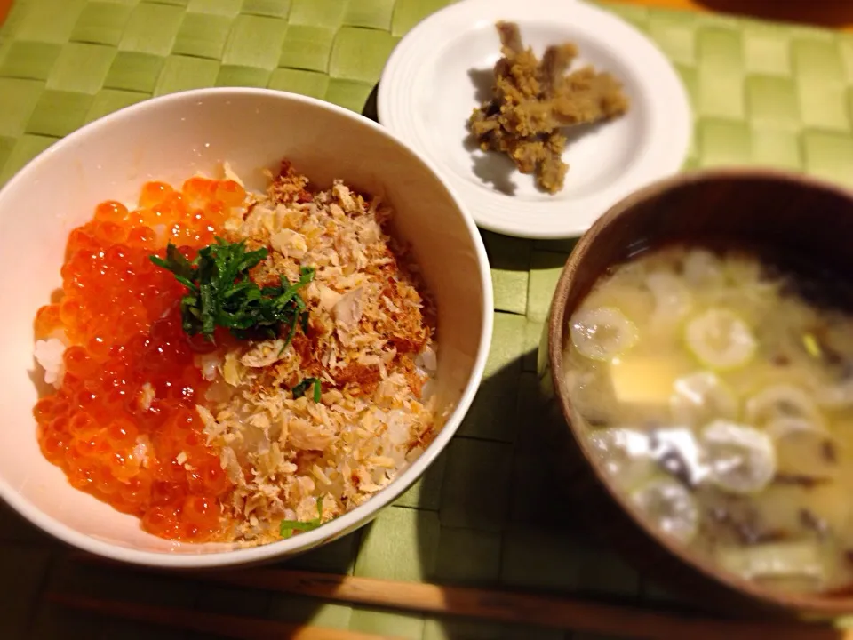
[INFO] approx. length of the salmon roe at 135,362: 4 inches
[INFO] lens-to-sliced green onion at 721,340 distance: 9 inches
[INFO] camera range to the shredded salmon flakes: 9 inches
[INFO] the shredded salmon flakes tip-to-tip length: 4 inches
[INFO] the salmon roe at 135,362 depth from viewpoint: 9 inches
